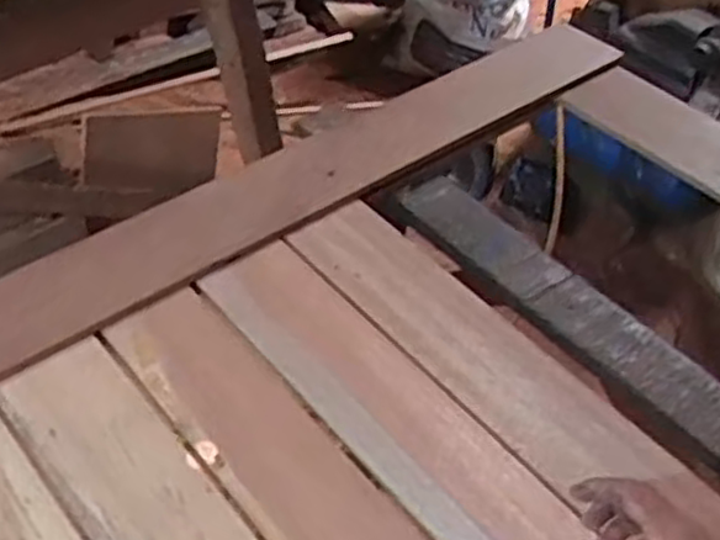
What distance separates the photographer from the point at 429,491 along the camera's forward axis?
76.1 centimetres

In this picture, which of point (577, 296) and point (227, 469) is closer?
point (227, 469)

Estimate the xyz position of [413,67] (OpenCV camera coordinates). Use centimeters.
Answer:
(15.4, -58.1, 249.1)

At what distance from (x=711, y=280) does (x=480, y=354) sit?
3.788 ft

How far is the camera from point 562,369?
85.3 centimetres

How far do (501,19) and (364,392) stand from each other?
161.4 centimetres

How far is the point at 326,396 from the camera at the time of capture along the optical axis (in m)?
0.83

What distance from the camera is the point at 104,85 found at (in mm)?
2036

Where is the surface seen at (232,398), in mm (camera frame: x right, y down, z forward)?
(-120, 121, 823)

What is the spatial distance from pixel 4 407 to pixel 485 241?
21.17 inches

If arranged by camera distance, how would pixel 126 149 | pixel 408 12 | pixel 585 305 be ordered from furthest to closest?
pixel 408 12 > pixel 126 149 > pixel 585 305

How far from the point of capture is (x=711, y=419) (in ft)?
2.66

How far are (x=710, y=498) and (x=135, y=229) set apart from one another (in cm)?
67.0

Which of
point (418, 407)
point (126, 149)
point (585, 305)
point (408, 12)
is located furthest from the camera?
point (408, 12)

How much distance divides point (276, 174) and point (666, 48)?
0.86 meters

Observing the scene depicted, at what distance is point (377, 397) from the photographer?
0.83m

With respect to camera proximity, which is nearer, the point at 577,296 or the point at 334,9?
the point at 577,296

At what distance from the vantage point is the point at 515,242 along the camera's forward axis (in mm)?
1012

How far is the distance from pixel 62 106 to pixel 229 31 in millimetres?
586

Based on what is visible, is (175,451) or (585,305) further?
(585,305)

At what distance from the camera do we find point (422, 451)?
79.1 cm

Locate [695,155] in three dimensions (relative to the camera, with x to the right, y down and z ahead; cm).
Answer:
(42.8, -14.5, 109.4)

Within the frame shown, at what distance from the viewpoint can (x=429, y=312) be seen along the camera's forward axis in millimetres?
915
